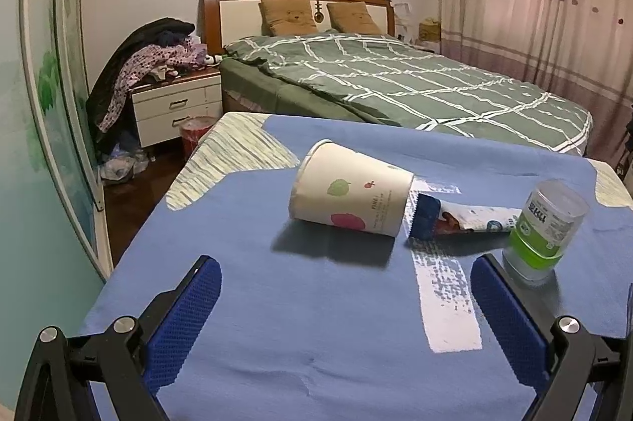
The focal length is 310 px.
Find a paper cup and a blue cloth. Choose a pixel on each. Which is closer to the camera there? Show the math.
Paper cup: at (343, 187), depth ≈ 23.2 cm
Blue cloth: at (312, 384), depth ≈ 14.4 cm
Comparison: 14.4 < 23.2
Closer to the camera: blue cloth
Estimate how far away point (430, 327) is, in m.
0.181
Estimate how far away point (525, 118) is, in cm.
122.9
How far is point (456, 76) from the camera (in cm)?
184.3
